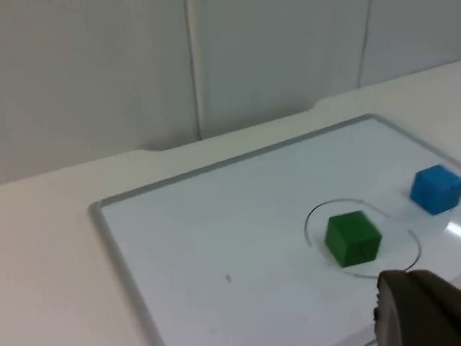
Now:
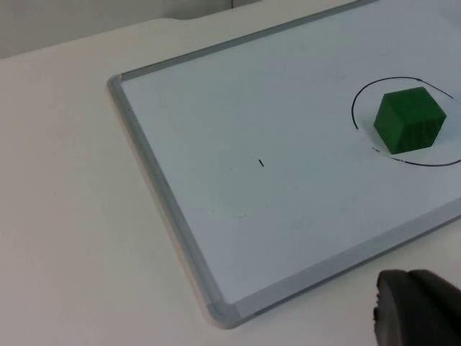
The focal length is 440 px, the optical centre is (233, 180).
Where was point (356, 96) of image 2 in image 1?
[308, 217]
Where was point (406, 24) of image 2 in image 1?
[347, 153]
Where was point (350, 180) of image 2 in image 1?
[306, 293]
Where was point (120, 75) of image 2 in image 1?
[100, 201]
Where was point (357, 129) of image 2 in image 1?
[311, 246]
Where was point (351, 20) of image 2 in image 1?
[301, 151]
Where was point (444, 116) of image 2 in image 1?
[380, 236]
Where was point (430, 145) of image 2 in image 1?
[373, 259]
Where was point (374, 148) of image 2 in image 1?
[326, 263]
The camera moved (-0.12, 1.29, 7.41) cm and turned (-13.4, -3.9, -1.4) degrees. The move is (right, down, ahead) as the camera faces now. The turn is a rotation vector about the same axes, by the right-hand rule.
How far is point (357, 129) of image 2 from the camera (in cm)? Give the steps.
In image 1: (311, 246)
Lens distortion: small
With the camera's turn undone = (311, 246) rotated by (13.4, 3.9, 1.4) degrees = (341, 145)
Shift in x = 341 - 357 = -16 px
Pixels from centre = 341 - 233 = 108 px
Depth = (focal length * move right - pixels from centre * move ahead) / shift = (440 * (-0.12) - 108 * 7.41) / (-16) = (-52.8 - 800.28) / (-16) = -853.08 / (-16) = 53.3 cm
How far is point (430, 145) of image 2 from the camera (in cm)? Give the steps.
In image 1: (373, 259)
Lens distortion: small
With the camera's turn undone = (373, 259) rotated by (13.4, 3.9, 1.4) degrees = (404, 160)
Shift in x = 404 - 430 = -26 px
Pixels from centre = 404 - 233 = 171 px
Depth = (focal length * move right - pixels from centre * move ahead) / shift = (440 * (-0.12) - 171 * 7.41) / (-26) = (-52.8 - 1267.11) / (-26) = -1319.91 / (-26) = 50.8 cm
